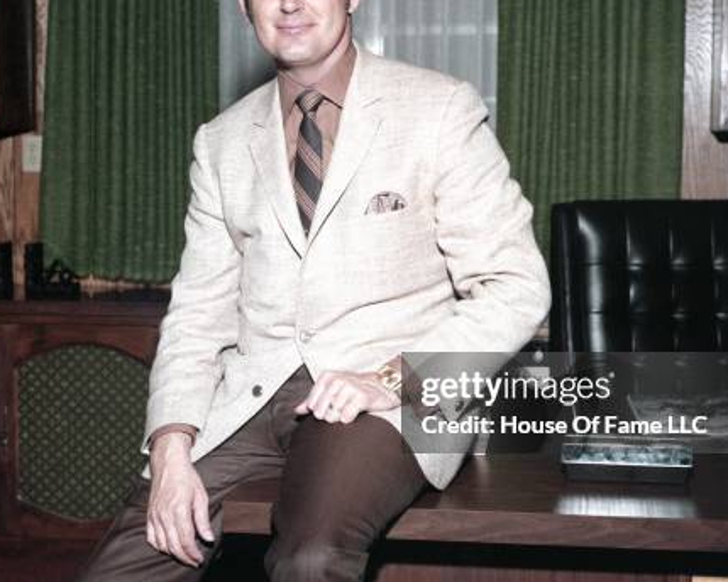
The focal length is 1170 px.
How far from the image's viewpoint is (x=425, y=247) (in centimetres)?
188

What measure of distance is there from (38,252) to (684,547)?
240 centimetres

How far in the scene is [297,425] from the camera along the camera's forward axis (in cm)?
183

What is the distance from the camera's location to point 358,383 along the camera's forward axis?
1711 millimetres

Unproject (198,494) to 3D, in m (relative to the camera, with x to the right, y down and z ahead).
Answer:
(-0.24, 0.30, 1.70)

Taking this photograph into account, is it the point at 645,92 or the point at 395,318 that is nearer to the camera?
the point at 395,318

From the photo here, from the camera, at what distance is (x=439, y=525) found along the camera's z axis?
154cm

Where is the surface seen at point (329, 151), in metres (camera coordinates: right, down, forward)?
(-0.06, -0.23, 1.95)

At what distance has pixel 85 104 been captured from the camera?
347cm

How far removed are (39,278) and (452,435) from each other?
200 centimetres

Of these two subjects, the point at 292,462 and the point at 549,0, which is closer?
the point at 292,462

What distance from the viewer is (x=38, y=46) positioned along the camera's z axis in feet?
11.6

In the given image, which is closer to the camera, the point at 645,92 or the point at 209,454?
the point at 209,454

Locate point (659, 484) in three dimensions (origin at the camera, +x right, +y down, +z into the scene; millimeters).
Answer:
(407, 267, 1648)

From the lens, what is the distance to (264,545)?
3.14m

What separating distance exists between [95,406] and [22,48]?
1115 mm

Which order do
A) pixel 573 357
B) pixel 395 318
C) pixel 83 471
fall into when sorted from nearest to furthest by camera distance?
pixel 395 318 < pixel 573 357 < pixel 83 471

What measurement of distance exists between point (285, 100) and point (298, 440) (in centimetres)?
60

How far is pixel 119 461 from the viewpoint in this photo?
3223 mm

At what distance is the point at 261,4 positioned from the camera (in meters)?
1.90

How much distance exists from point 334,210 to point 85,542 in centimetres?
178

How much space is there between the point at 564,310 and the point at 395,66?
781 millimetres

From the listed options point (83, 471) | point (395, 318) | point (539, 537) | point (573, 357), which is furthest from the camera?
point (83, 471)
